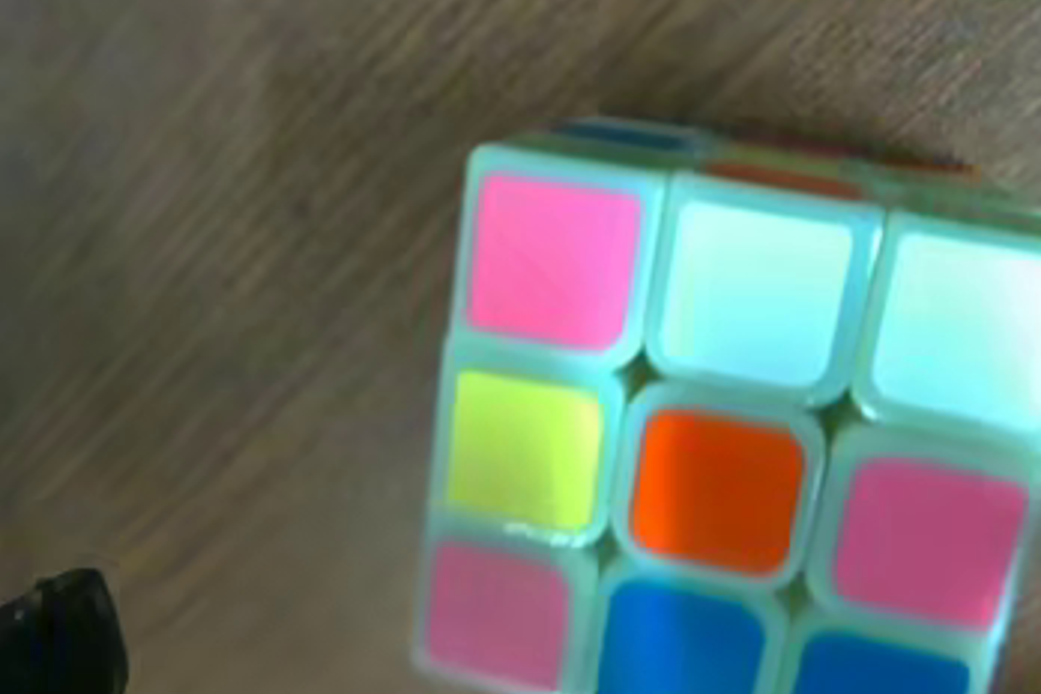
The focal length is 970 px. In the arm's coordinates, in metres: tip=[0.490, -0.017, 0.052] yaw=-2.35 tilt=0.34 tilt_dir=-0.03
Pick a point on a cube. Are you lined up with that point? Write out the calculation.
Cube: pixel (764, 495)
Where the gripper would land: (588, 623)
Error right in the picture ≈ 0.016 m
Error up in the picture ≈ 0.015 m
Picture right, in the arm's axes = (cos(yaw), sin(yaw)) = (cos(-2.35), sin(-2.35)) = (-0.703, -0.711)
Picture up, in the arm's axes = (-sin(yaw), cos(yaw)) = (0.711, -0.703)
Move = error right × picture right + error up × picture up = 0.016 × (-0.703, -0.711) + 0.015 × (0.711, -0.703) = (-0.001, -0.022) m
Target = tip + move = (0.490, -0.017) + (-0.001, -0.022) = (0.489, -0.039) m
Length of the move = √((-0.001)² + (-0.022)²) = 0.022 m
Lined up (within 0.02 m)? 0.022 ≥ 0.02, so no
